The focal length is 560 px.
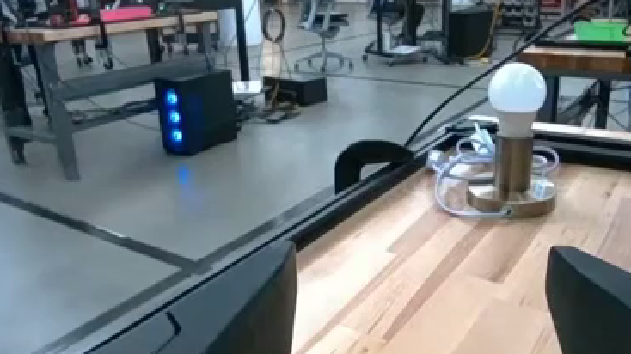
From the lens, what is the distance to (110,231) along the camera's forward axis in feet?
7.907

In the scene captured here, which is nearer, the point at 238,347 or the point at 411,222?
the point at 238,347

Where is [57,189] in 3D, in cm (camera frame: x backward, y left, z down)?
(-293.2, 128.6, 6.6)

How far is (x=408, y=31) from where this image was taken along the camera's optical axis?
480.4cm

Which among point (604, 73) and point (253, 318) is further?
point (604, 73)

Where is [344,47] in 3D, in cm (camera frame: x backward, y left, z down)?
(-509.4, -27.6, -118.2)

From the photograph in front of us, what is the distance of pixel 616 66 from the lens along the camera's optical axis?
1.237 metres

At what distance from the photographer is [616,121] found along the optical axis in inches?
85.35

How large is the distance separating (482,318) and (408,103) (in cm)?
376.6

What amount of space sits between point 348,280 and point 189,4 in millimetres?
3174

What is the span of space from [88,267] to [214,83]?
5.203 feet

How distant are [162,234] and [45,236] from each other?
49.1 centimetres

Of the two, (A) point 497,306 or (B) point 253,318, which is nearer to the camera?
(B) point 253,318

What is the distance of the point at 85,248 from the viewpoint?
2.274 meters

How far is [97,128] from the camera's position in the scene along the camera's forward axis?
4035mm

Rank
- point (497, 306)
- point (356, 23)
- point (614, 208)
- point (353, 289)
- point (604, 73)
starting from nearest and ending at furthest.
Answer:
point (497, 306)
point (353, 289)
point (614, 208)
point (604, 73)
point (356, 23)

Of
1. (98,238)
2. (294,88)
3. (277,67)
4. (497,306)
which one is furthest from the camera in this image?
(277,67)

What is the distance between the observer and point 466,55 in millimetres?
4577

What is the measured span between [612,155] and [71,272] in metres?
1.932

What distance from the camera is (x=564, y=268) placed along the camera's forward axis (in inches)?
3.74

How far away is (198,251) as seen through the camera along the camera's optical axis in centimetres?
218.6

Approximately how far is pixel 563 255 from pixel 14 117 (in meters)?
3.763

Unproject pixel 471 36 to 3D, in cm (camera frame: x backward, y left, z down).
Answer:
(-448.2, -128.8, -115.2)
